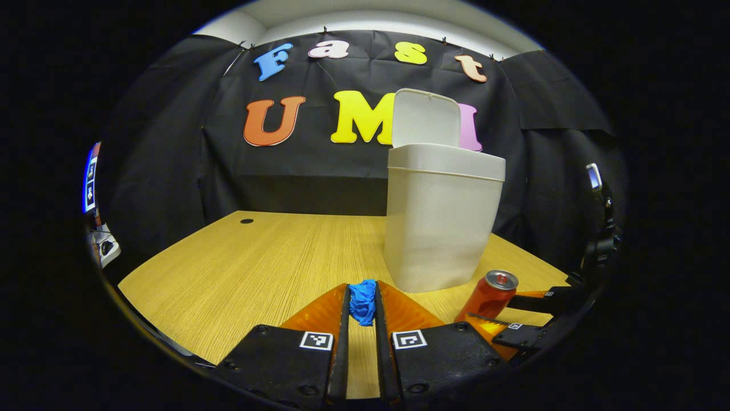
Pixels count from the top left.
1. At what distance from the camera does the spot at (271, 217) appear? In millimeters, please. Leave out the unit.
661
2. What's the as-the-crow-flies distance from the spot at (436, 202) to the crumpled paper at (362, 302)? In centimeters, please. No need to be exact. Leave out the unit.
18
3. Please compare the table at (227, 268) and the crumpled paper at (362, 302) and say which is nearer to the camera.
crumpled paper
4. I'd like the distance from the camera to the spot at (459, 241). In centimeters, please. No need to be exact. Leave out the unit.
26
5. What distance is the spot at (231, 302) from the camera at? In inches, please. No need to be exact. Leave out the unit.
8
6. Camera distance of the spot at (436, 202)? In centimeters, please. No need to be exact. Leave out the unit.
24
